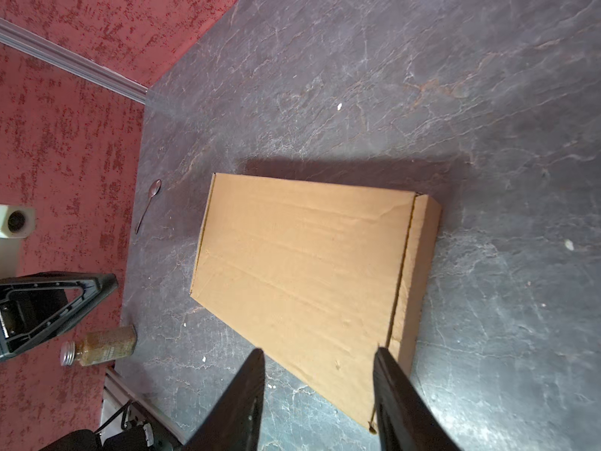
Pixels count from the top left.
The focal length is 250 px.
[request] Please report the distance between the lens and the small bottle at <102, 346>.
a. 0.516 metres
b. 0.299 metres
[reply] a
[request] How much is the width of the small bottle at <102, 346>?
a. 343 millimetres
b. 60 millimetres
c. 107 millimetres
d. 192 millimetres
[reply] b
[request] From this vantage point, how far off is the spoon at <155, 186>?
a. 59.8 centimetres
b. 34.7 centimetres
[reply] a
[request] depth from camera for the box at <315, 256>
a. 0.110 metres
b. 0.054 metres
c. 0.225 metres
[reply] c
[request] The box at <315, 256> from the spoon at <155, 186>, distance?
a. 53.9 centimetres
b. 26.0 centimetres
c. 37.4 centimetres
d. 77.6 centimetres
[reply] a
